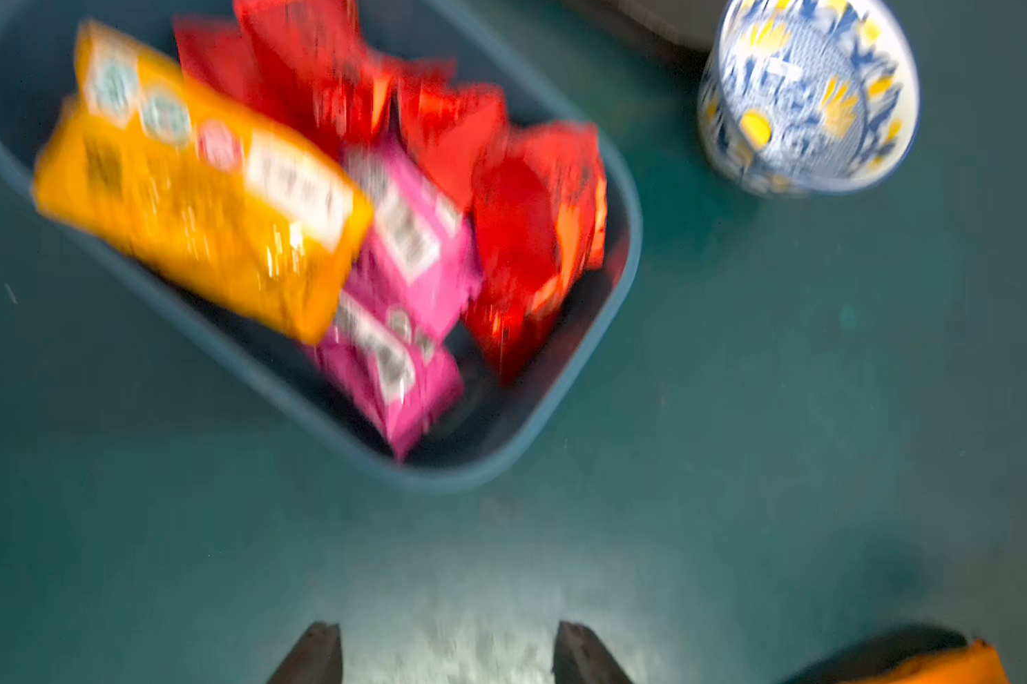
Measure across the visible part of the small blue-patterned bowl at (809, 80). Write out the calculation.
True size ≈ 12.0 cm
Edge pixels: (699, 92), (918, 92)
Size in the image = 918 - 699 = 219 px
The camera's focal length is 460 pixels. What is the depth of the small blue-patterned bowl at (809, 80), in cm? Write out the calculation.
Depth = focal length * true size / size in the image = 460 * 12.0 / 219 = 25.2 cm
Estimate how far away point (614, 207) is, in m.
0.199
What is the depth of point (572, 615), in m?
0.236
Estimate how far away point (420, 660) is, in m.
0.222
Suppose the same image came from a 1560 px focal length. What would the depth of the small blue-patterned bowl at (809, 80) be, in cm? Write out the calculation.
Depth = focal length * true size / size in the image = 1560 * 12.0 / 219 = 85.5 cm
